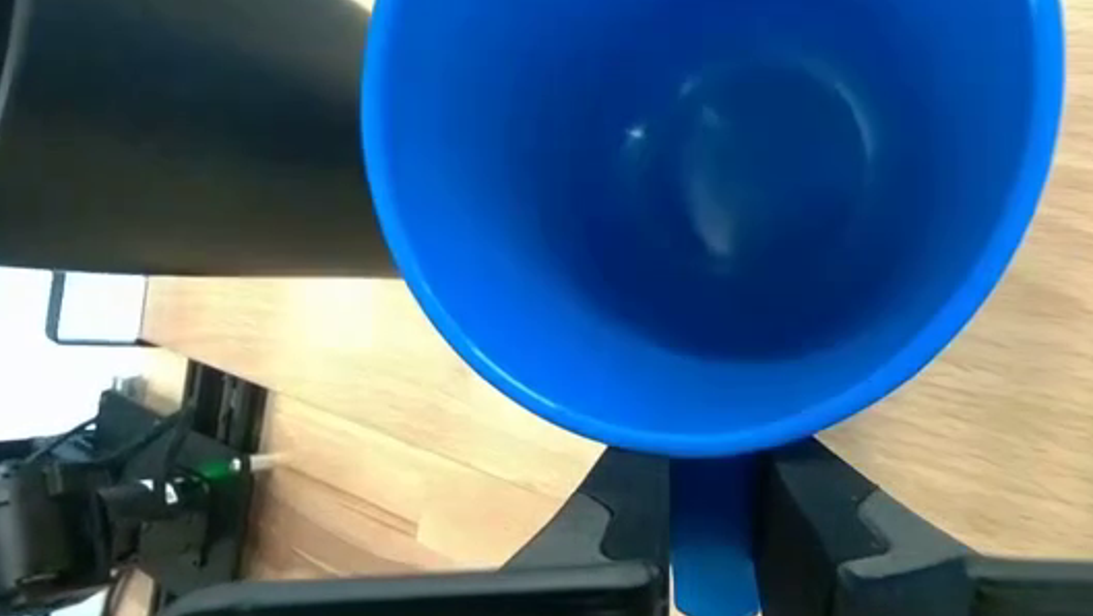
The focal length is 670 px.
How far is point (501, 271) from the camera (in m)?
0.098
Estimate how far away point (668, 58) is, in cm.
13.0
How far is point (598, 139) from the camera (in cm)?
13.0
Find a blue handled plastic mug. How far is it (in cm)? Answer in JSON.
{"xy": [711, 143], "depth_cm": 14.0}
